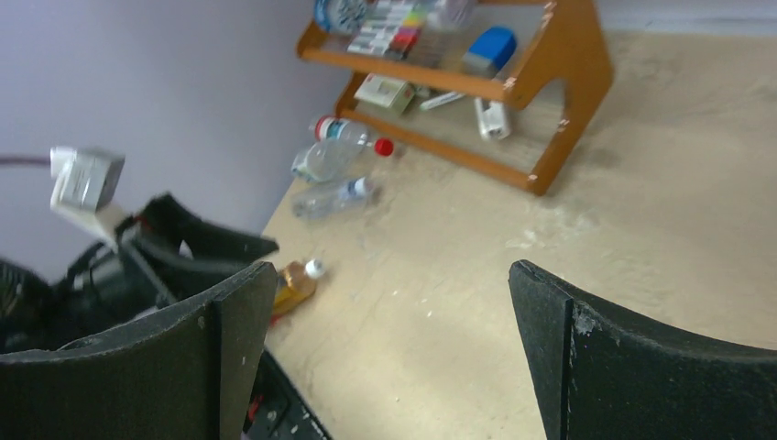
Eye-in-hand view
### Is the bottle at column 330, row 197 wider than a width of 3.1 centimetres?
yes

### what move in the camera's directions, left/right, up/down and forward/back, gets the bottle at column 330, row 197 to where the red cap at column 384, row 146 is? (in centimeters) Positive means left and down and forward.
(-10.6, -8.2, -8.2)

